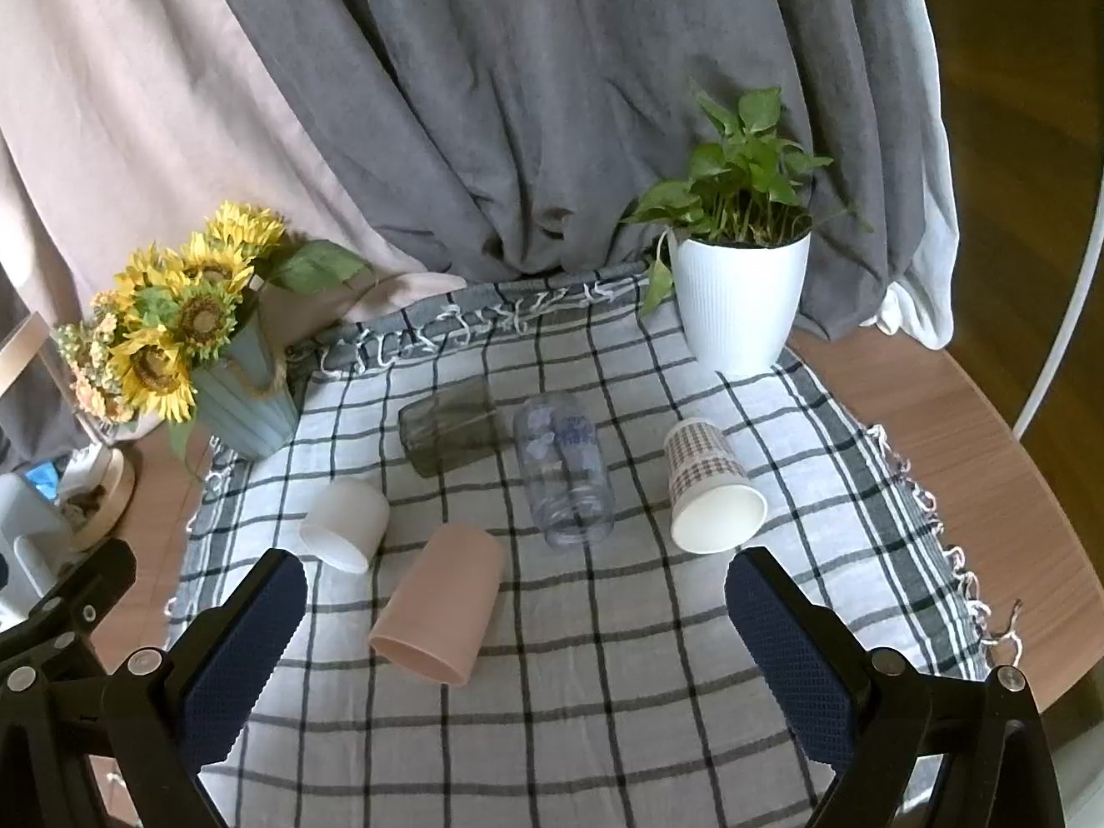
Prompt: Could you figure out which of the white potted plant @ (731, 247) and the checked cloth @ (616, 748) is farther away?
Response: the white potted plant

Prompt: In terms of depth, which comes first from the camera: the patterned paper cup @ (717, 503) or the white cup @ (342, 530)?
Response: the patterned paper cup

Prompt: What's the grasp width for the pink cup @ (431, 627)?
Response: 67 mm

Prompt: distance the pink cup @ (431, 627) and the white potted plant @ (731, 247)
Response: 367 mm

